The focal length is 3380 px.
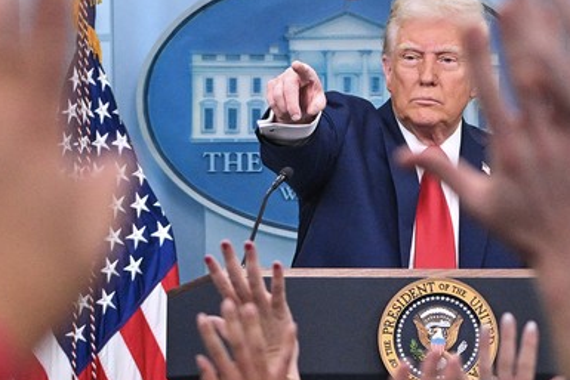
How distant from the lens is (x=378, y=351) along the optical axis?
6096 mm

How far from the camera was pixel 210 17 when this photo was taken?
471 inches

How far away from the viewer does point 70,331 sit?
10.2 metres

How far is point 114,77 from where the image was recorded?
11.9 metres

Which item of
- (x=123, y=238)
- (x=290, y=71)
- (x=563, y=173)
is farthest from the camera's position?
(x=123, y=238)

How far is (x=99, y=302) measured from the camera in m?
10.3

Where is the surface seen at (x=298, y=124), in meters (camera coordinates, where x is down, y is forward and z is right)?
(-0.13, 6.83, 0.03)

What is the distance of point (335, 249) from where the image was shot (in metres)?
7.35

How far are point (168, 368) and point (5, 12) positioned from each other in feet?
15.6

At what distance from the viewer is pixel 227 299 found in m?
4.21

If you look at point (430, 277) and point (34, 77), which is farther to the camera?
point (430, 277)

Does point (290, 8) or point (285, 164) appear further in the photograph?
point (290, 8)

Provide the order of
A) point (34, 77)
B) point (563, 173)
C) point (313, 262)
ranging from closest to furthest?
point (34, 77) < point (563, 173) < point (313, 262)

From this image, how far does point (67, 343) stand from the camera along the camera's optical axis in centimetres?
1018

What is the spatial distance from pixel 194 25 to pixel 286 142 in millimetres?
5094

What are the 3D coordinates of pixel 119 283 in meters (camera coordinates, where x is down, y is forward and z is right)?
(0.29, 10.41, -0.51)

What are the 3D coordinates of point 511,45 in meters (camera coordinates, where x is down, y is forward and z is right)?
(-0.09, 2.13, 0.14)

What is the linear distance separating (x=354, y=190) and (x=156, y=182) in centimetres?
440

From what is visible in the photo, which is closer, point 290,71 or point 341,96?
point 290,71

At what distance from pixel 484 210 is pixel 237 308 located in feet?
6.75

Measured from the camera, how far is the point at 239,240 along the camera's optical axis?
38.9 feet

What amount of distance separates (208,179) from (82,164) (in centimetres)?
133

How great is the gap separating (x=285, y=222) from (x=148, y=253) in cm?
110
